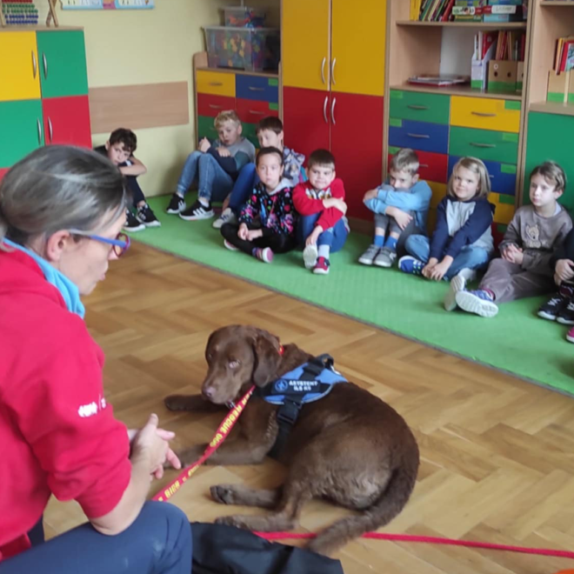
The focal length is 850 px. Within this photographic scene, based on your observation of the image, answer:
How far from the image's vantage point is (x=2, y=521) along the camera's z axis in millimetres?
1233

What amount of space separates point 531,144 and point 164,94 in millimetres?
2778

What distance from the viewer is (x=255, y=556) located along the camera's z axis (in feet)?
6.03

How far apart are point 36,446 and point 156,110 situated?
494 centimetres

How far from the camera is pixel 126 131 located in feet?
17.0

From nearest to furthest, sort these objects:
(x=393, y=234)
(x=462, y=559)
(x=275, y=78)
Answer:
(x=462, y=559)
(x=393, y=234)
(x=275, y=78)

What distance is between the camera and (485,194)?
4.27 meters

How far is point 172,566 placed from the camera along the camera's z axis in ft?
4.53

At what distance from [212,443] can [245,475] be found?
195 millimetres

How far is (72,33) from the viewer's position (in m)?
4.91

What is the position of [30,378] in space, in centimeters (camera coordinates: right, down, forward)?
(-34, 12, 116)

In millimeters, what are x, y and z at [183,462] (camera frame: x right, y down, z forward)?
(-297, 505, 2494)

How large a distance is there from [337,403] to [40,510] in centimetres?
120

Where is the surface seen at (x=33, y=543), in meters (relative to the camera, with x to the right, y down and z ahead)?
(-0.51, 0.51, 1.74)

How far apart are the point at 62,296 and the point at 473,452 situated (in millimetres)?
1662

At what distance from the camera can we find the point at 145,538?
4.34ft

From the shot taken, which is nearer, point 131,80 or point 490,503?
point 490,503

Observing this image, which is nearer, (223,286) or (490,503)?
(490,503)

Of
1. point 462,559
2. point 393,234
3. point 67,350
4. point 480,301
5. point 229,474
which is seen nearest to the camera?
point 67,350

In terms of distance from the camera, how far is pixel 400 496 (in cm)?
223

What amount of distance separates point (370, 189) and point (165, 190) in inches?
69.8

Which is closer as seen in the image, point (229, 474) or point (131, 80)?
point (229, 474)

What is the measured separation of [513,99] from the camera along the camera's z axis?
4190 millimetres
